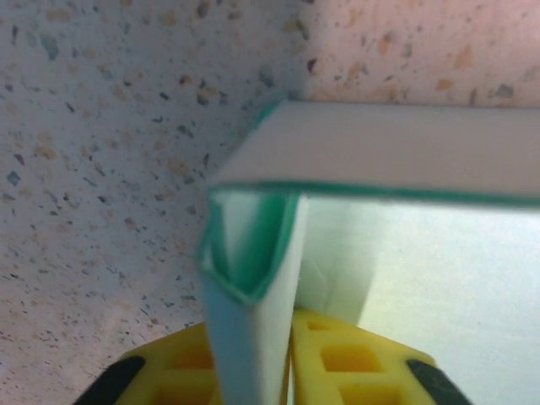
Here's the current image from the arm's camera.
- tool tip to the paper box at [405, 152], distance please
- The gap is 6.4 cm.
